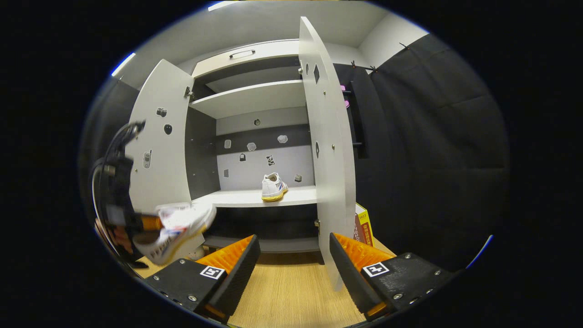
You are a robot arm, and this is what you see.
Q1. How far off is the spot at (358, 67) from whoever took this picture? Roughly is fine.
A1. 84 centimetres

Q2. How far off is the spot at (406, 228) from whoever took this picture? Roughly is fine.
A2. 65 centimetres

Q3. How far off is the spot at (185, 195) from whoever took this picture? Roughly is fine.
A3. 42 centimetres

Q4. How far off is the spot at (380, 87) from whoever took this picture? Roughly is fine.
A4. 78 centimetres

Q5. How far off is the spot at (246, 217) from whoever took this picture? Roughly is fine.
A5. 70 centimetres

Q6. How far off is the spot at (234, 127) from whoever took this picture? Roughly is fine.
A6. 72 centimetres

